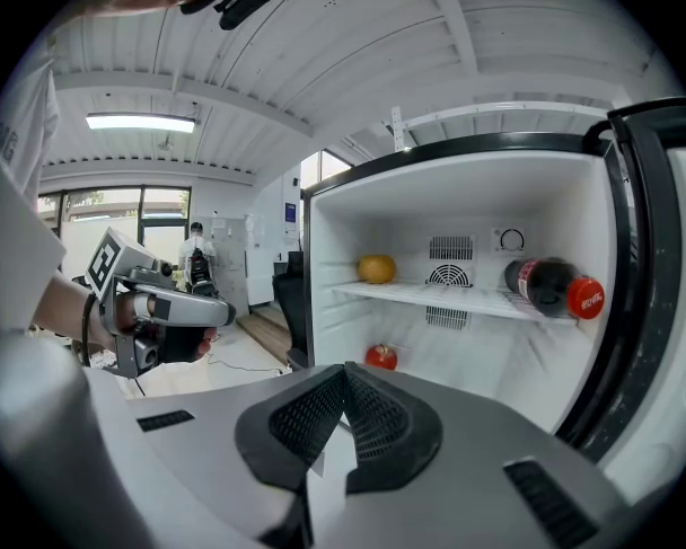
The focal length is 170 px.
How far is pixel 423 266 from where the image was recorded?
1.163ft

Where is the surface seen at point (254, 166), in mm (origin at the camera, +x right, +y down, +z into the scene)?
(-1664, -2043, 2701)

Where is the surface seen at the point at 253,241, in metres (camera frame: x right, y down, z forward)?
(-1.690, -0.622, 2.980)

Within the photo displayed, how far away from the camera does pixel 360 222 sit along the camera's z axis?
35.7cm

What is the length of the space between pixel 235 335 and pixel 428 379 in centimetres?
269.4

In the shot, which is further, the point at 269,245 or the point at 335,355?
the point at 269,245

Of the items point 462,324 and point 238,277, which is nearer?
point 462,324

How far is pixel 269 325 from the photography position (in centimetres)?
239.8

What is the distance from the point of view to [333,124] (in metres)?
1.676

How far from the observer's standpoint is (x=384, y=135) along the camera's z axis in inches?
152.40

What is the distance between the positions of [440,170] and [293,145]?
2.769 metres

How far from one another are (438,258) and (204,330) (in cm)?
40.8

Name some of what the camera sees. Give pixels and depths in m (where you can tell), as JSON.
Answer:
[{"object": "cola bottle", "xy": [552, 284]}, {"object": "tomato", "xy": [379, 355], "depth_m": 0.386}, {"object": "fridge shelf", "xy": [433, 297], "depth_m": 0.215}]

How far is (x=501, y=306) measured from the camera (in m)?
0.155

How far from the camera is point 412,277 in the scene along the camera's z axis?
1.223 ft

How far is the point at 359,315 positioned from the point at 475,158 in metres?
0.352

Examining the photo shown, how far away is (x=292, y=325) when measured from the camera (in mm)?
991

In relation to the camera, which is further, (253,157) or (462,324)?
(253,157)
